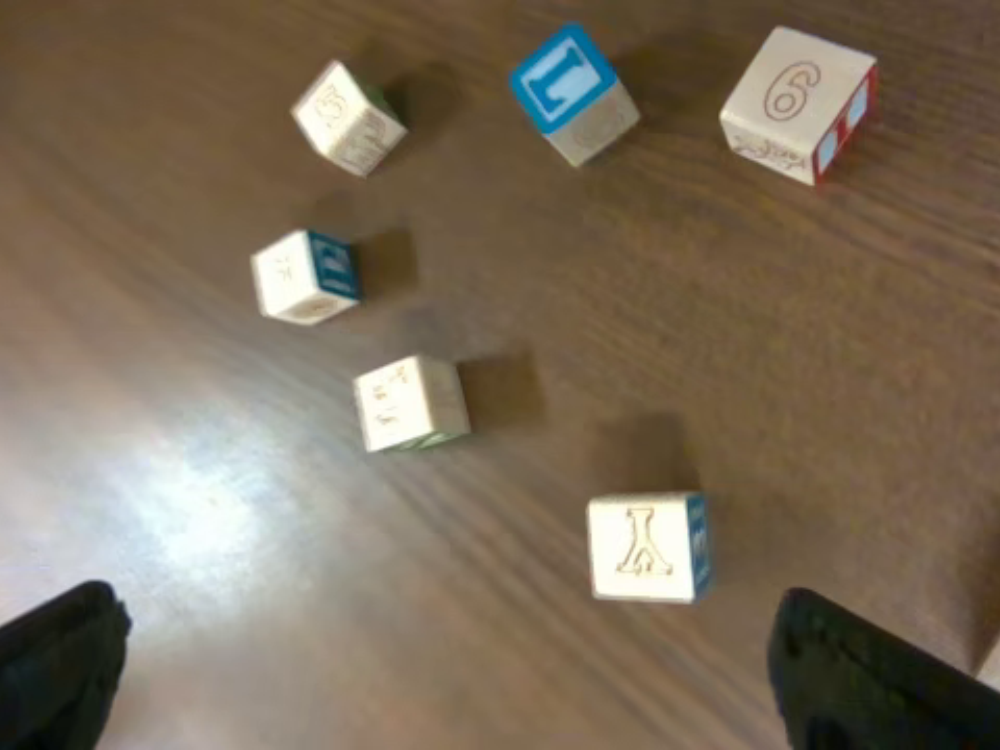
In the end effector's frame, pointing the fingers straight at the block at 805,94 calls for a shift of 10 centimetres to the right and 6 centimetres up.
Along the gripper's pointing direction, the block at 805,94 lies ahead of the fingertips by 14 centimetres.
